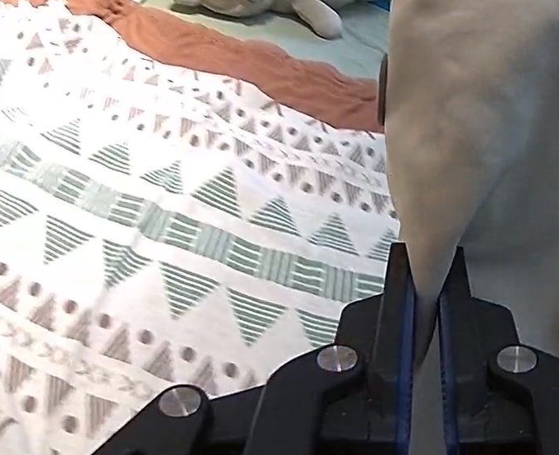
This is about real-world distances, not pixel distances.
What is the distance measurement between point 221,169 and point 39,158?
249mm

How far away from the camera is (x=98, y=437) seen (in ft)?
1.289

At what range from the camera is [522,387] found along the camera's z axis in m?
0.070

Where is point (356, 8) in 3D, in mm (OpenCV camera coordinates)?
(192, -586, 1266)

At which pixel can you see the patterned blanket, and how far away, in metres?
(96, 165), 0.624 metres

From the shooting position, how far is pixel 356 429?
0.240 ft

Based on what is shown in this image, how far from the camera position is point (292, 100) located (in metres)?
0.847

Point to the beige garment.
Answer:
(532,99)

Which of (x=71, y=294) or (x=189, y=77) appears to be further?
(x=189, y=77)

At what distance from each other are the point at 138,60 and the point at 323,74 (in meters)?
0.367

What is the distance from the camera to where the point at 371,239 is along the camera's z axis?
0.665m

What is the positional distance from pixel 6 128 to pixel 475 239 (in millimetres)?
655

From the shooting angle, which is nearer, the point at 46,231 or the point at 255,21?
the point at 46,231

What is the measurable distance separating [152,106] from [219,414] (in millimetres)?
696

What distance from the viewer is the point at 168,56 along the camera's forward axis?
33.26 inches

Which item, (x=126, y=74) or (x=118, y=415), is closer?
(x=118, y=415)

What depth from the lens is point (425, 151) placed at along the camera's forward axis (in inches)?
4.42

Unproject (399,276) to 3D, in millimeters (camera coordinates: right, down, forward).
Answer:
(25, 11, 106)

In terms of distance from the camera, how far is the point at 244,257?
59.3 cm
